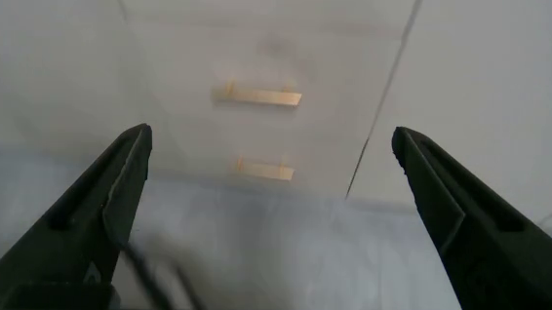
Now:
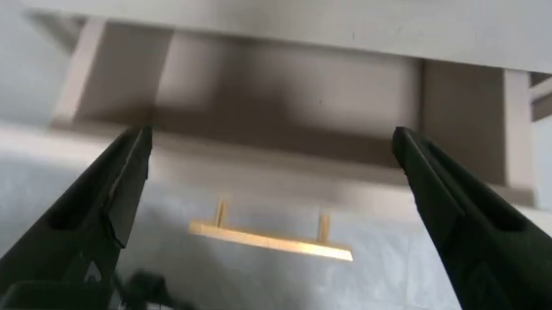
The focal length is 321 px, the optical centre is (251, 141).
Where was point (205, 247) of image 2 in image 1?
[199, 257]
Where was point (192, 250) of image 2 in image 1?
[188, 259]
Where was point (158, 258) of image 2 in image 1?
[156, 267]
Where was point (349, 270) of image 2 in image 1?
[329, 278]
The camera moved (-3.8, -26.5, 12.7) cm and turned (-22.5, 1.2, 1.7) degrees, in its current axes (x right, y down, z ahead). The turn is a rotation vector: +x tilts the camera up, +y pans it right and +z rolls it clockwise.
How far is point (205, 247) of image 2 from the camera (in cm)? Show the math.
Match in image 1: (199, 257)
Lens distortion: small
Corrected for the turn = (199, 257) rotated by (22.5, -1.2, -1.7) degrees = (197, 128)
Parallax in y = 128 - 247 = -119 px
Pixels from centre = 128 - 141 = -13 px
Depth = (focal length * move down - pixels from centre * move ahead) / parallax = (321 * (-26.5) - (-13) * 12.7) / (-119) = (-8506.5 - (-165.1)) / (-119) = -8341.4 / (-119) = 70.1 cm
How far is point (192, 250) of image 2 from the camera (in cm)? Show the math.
Match in image 1: (188, 259)
Lens distortion: small
Corrected for the turn = (188, 259) rotated by (22.5, -1.2, -1.7) degrees = (187, 130)
Parallax in y = 130 - 250 = -120 px
Pixels from centre = 130 - 141 = -11 px
Depth = (focal length * move down - pixels from centre * move ahead) / parallax = (321 * (-26.5) - (-11) * 12.7) / (-120) = (-8506.5 - (-139.7)) / (-120) = -8366.8 / (-120) = 69.7 cm
